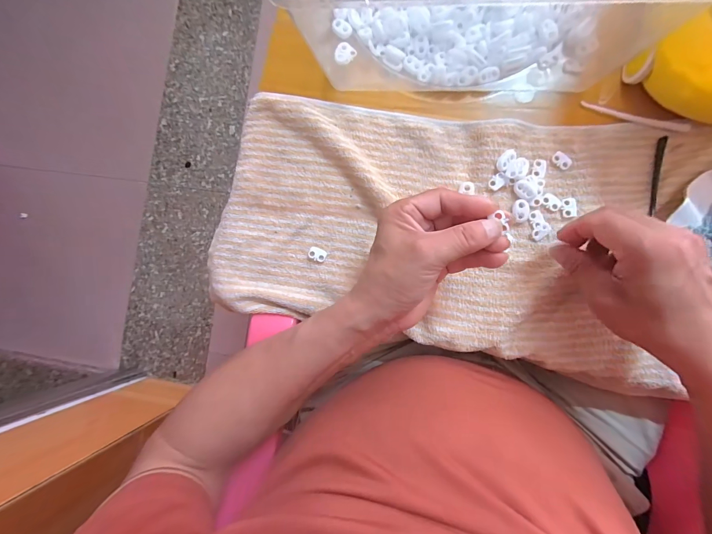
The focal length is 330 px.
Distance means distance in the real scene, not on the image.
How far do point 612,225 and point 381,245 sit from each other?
0.544 ft

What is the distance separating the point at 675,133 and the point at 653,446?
0.317 m

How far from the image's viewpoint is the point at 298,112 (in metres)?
0.345

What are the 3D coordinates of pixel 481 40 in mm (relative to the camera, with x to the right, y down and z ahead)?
(122, -221, 323)

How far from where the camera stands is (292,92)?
1.192 ft

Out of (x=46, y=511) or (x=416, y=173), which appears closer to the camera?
(x=416, y=173)

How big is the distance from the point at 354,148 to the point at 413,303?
183 mm

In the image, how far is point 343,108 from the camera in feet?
1.150

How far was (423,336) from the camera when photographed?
1.077ft

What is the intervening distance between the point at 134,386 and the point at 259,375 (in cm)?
71.6

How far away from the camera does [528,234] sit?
12.73 inches

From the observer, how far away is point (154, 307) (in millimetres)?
902

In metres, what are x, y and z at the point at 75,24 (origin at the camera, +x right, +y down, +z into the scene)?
(-0.985, -0.853, 1.161)

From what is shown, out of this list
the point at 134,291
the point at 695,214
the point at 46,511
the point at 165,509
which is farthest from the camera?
the point at 134,291

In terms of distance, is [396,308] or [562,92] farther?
[562,92]

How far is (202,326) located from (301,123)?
71.3cm

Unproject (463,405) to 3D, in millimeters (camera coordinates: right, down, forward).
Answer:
(88, 114, 272)

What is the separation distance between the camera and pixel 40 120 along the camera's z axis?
1.152 m

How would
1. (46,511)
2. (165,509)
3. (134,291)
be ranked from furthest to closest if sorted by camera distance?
(134,291), (46,511), (165,509)

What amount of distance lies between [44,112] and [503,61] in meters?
1.535

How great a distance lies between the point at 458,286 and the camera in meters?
0.328

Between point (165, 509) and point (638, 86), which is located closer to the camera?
point (165, 509)

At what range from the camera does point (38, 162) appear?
45.25 inches
